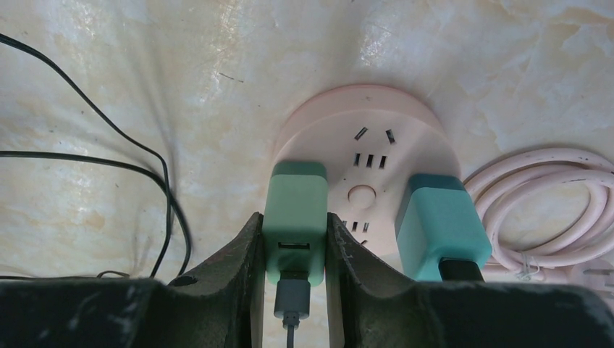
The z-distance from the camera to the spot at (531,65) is 0.15m.
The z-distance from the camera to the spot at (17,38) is 0.16m.
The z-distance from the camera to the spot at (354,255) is 0.10m.
